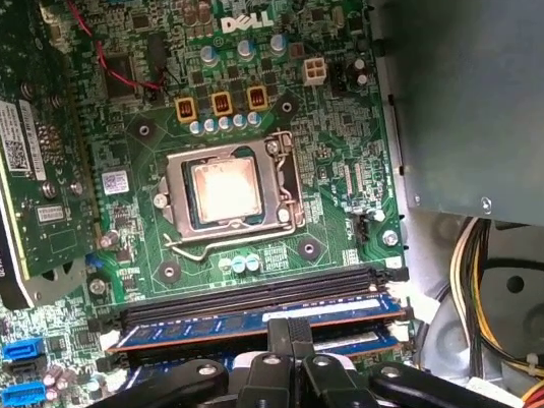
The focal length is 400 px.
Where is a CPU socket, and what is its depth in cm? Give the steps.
Pixel: (228, 194)
Opposite edges: (162, 212), (299, 183)
Apparent size = √((299 − 162)² + (212 − 183)²) = 140 px
Physical size ≈ 7.3 cm
Depth = focal length × physical size ÷ apparent size = 400 × 7.3 ÷ 140 = 20.9 cm
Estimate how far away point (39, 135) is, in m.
0.16
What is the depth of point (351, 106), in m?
0.21
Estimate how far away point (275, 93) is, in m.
0.21
